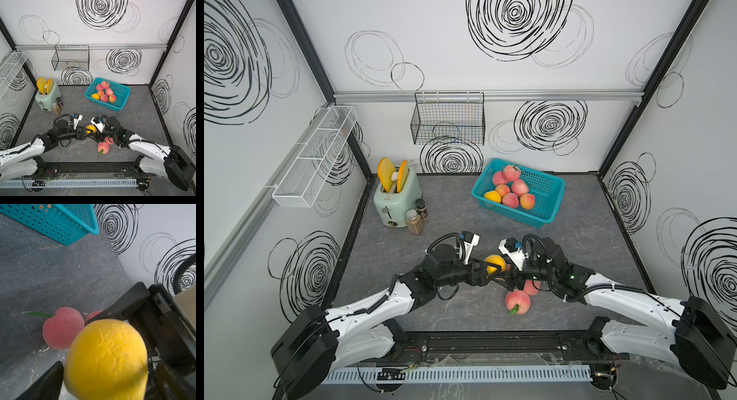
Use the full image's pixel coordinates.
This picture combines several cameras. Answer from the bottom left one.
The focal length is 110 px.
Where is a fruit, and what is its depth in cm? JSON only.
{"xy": [106, 360], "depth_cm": 7.5}
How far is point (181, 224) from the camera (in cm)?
50.6
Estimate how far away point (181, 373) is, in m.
0.10
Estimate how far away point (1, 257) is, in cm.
20.6
